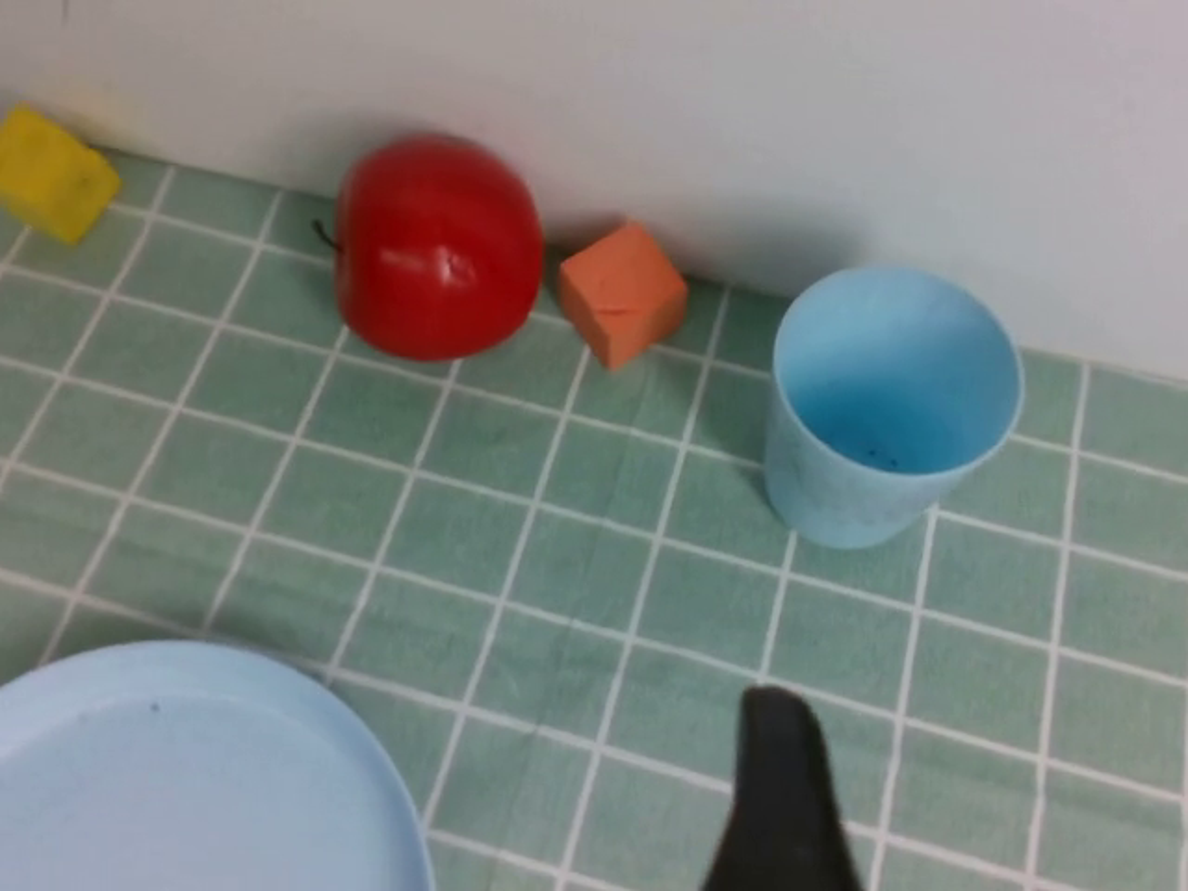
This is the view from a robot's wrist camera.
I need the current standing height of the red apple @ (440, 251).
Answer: 8.8 cm
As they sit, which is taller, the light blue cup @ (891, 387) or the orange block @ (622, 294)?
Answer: the light blue cup
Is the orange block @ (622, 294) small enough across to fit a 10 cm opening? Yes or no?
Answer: yes
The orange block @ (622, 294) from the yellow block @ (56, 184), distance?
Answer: 25.0 cm
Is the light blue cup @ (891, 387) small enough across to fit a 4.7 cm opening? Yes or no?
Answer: no
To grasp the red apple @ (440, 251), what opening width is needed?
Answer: 8.0 cm
